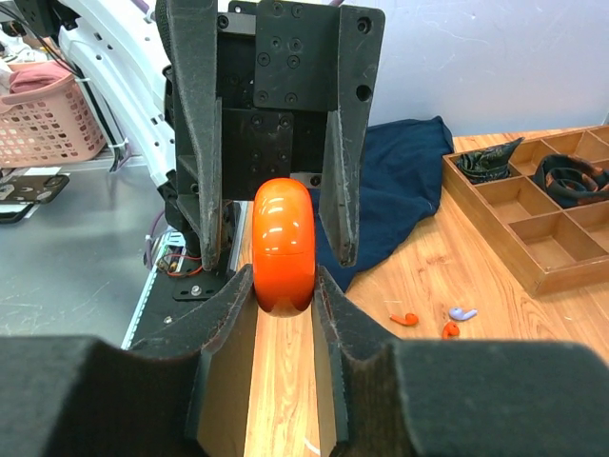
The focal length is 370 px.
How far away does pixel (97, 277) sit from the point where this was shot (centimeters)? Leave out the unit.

54.6

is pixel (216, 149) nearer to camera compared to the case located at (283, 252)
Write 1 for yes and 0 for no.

0

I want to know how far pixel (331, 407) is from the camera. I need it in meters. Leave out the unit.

0.064

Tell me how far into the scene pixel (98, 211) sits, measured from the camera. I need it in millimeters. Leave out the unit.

663

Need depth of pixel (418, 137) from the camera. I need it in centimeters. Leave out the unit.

67.2

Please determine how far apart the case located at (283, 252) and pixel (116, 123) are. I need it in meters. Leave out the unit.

0.778

